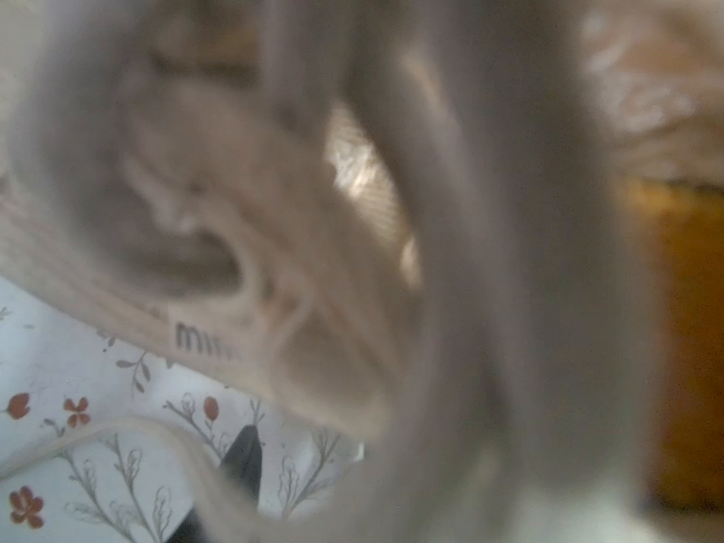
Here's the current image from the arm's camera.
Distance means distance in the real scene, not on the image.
- spatial distance pixel x=167, y=435 to pixel x=45, y=431: 0.051 m
- pixel x=1, y=378 depth value: 0.099 m
- distance camera to pixel x=167, y=435: 0.100 m
- pixel x=64, y=513 z-depth: 0.101 m
- pixel x=178, y=392 distance from viewpoint: 0.100 m
